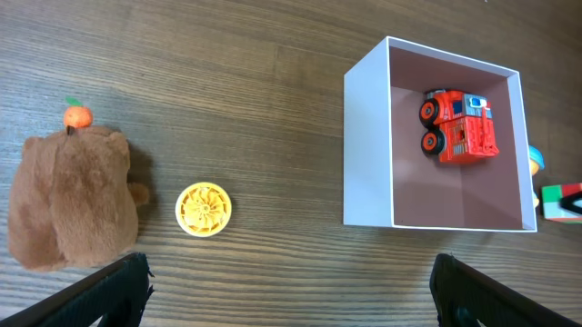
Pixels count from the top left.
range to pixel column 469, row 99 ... 0.35 m.
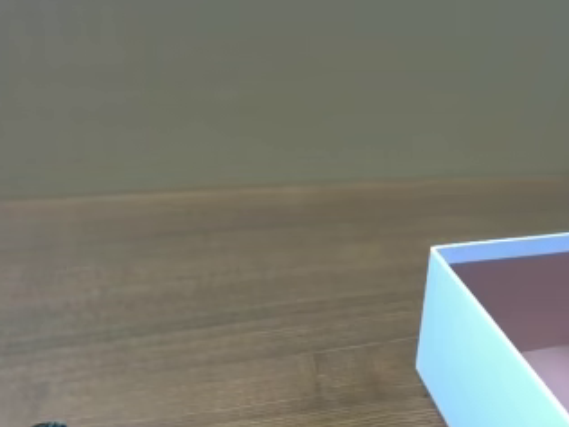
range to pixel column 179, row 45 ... 0.57 m.
